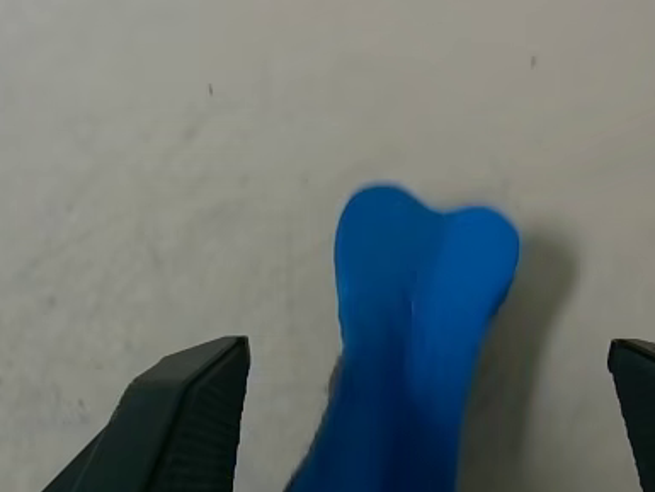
Can you tell how far the eraser near (400, 409) is from the camera? Spell it out. eleven centimetres
What's the range from the camera to the spot at pixel (392, 397)? Spell it out. eleven centimetres
What's the range from the camera to the spot at pixel (615, 247)? Spell it out. thirteen centimetres
